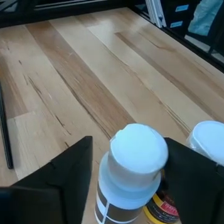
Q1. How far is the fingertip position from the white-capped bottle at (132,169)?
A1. Roughly 2.6 centimetres.

